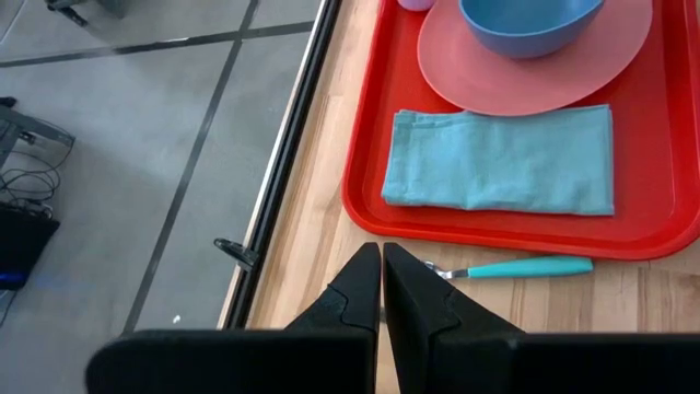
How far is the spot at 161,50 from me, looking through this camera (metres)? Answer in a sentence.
Its depth is about 2.39 m.
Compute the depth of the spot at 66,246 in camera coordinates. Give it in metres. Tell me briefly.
2.10 m.
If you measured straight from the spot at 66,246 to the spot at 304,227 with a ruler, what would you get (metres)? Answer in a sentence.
I get 2.33 m.
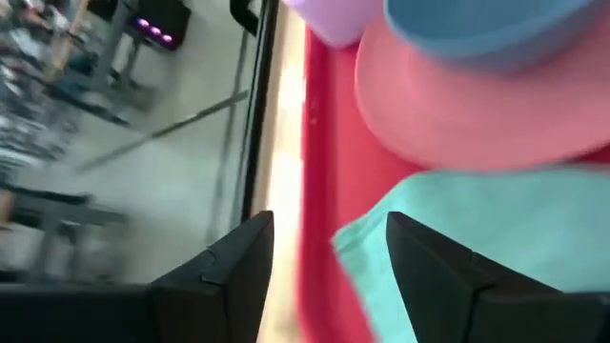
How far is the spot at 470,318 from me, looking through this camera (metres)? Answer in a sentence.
Its depth is about 0.06 m.
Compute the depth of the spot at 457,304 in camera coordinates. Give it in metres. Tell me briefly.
0.07 m.
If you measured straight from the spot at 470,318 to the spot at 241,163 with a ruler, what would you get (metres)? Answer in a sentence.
I get 0.37 m.
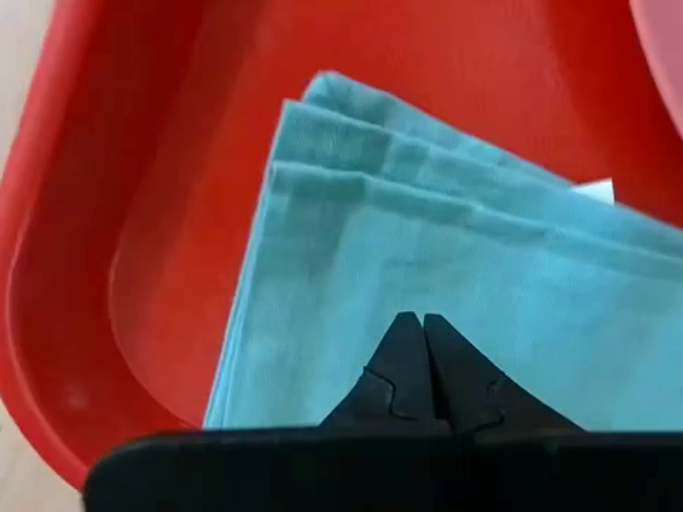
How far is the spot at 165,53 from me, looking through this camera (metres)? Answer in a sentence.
Its depth is about 0.12 m.
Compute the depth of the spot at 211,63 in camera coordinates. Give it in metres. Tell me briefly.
0.12 m.
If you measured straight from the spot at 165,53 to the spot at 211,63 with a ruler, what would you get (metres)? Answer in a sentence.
I get 0.01 m.
